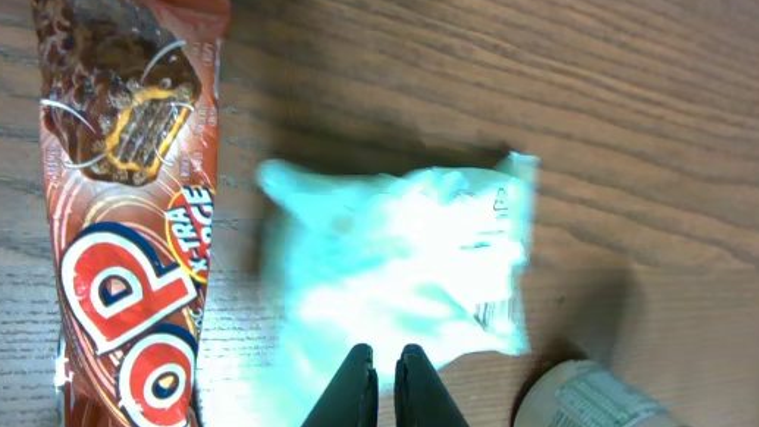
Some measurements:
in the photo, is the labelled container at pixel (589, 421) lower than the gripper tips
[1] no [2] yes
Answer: 2
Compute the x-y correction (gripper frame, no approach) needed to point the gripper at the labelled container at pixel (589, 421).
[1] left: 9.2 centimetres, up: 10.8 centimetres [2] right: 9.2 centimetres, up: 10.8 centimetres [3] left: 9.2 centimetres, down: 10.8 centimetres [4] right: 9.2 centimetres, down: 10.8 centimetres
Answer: 4
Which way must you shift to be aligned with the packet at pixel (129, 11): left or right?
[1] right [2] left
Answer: 2
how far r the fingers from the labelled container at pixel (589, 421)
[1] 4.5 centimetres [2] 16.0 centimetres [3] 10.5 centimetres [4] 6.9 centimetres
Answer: 2
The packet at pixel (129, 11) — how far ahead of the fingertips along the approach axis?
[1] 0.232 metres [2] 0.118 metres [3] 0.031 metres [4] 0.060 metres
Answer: 4
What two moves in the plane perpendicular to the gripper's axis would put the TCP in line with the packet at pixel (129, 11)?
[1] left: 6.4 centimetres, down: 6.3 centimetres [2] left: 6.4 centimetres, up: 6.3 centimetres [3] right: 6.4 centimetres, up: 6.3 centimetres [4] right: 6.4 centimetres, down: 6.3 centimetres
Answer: 2
